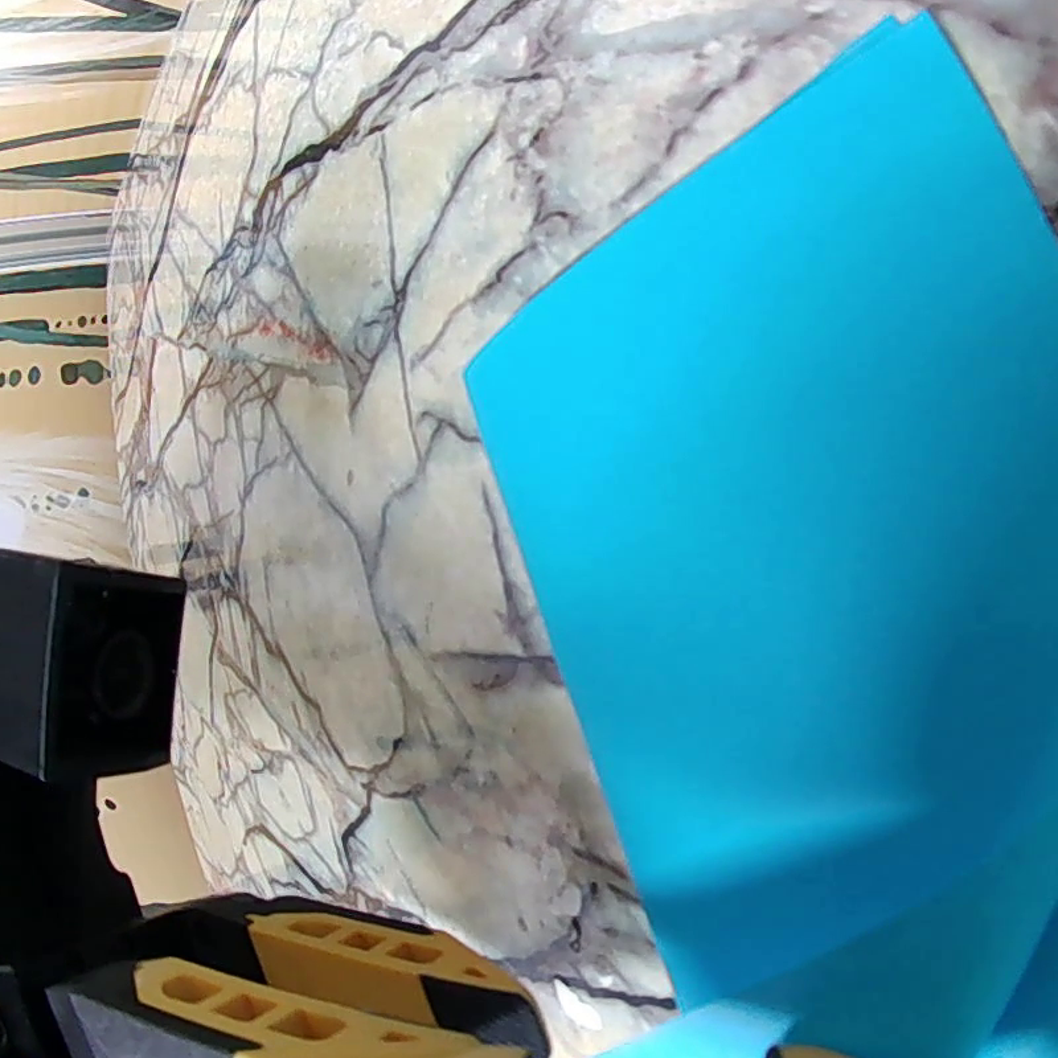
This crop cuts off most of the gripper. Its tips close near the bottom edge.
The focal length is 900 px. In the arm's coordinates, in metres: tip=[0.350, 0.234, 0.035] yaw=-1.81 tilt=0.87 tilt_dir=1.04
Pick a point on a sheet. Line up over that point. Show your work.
Sheet: at (845, 554)
Going straight down, the gripper lands at: (855, 906)
Error right in the image ≈ -0.006 m
Error up in the image ≈ 0.047 m
Image right, in the arm's axes = (cos(yaw), sin(yaw)) = (cos(-1.81), sin(-1.81)) = (-0.237, -0.972)
Image up, in the arm's axes = (-sin(yaw), cos(yaw)) = (0.972, -0.237)
Move = error right * image right + error up * image up = -0.006 * (-0.237, -0.972) + 0.047 * (0.972, -0.237) = (0.047, -0.005) m
Goal = tip + move = (0.350, 0.234) + (0.047, -0.005) = (0.397, 0.229) m
Distance to move = sqrt(0.047^2 + (-0.005)^2) = 0.047 m
Already lined up (within 0.02 m)? 0.047 >= 0.02, so no
